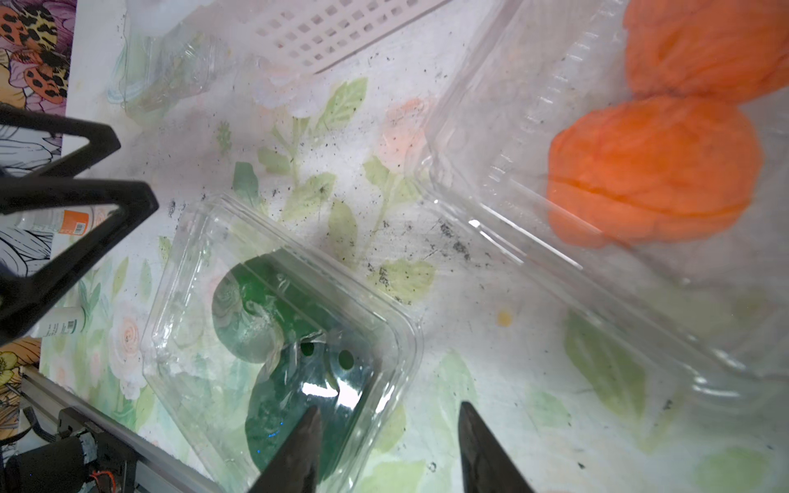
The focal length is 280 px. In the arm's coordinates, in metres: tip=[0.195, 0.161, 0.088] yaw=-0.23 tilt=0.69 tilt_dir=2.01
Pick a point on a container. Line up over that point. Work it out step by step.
Container: pixel (691, 300)
Spot straight below the gripper: (449, 354)
Offset right in the image ~ 0.109 m
Offset up in the image ~ 0.036 m
Image right, in the arm's axes = (cos(yaw), sin(yaw)) = (cos(-0.23), sin(-0.23)) = (0.974, -0.228)
Image up, in the arm's axes = (-sin(yaw), cos(yaw)) = (0.228, 0.974)
Move = offset right * image right + offset up * image up = 0.109 * (0.974, -0.228) + 0.036 * (0.228, 0.974) = (0.114, 0.010) m
Goal = tip + move = (0.195, 0.161) + (0.114, 0.010) = (0.309, 0.171) m
Length of the move = sqrt(0.114**2 + 0.010**2) = 0.114 m
Already lined up (within 0.02 m)? 0.114 >= 0.02, so no
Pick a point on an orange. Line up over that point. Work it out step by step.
Orange: pixel (656, 165)
Spot straight below the gripper: (449, 354)
Offset right in the image ~ 0.084 m
Offset up in the image ~ 0.080 m
Image right, in the arm's axes = (cos(yaw), sin(yaw)) = (cos(-0.23), sin(-0.23)) = (0.974, -0.228)
Image up, in the arm's axes = (-sin(yaw), cos(yaw)) = (0.228, 0.974)
Move = offset right * image right + offset up * image up = 0.084 * (0.974, -0.228) + 0.080 * (0.228, 0.974) = (0.100, 0.059) m
Goal = tip + move = (0.195, 0.161) + (0.100, 0.059) = (0.295, 0.220) m
Length of the move = sqrt(0.100**2 + 0.059**2) = 0.116 m
Already lined up (within 0.02 m)? 0.116 >= 0.02, so no
